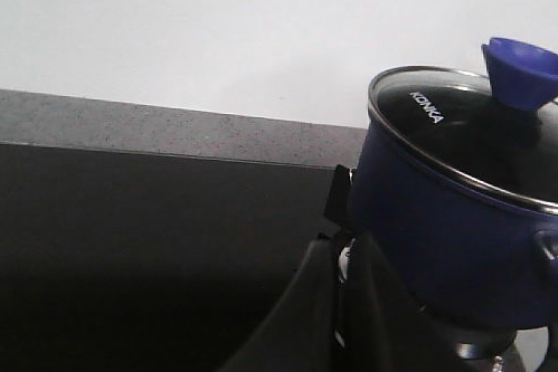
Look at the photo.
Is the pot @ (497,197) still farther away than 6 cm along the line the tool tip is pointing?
Yep
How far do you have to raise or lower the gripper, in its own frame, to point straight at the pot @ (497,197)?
Down: 5.1 cm
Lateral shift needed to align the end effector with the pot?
Right: 7.3 cm
